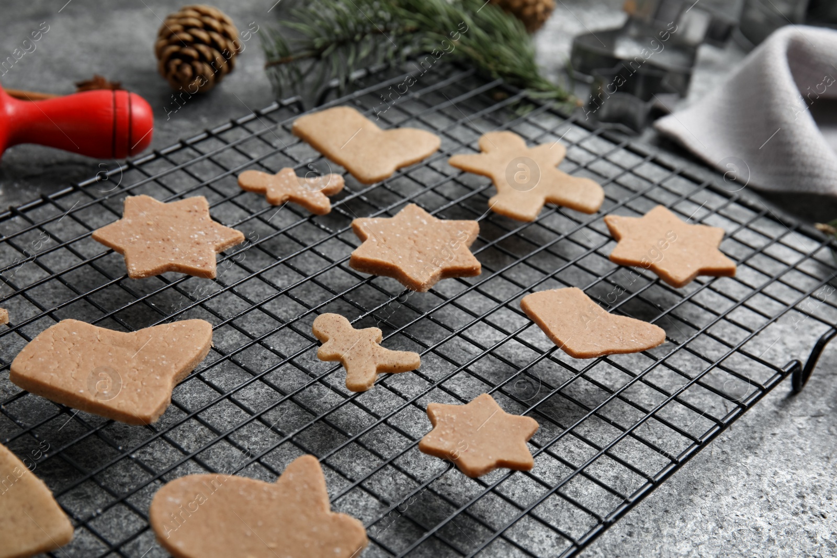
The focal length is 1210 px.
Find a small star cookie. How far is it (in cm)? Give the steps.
Position in the image: (167, 238)
Endpoints: (94, 232), (242, 241)
Apparent size = √((242 - 94)² + (241 - 232)²) = 148 px
Real size ≈ 6.5 cm
Distance from the camera = focal length × real size / apparent size = 1210 × 6.5 / 148 = 53.1 cm
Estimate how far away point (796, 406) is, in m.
0.520
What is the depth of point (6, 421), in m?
0.470
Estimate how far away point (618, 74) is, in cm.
68.5
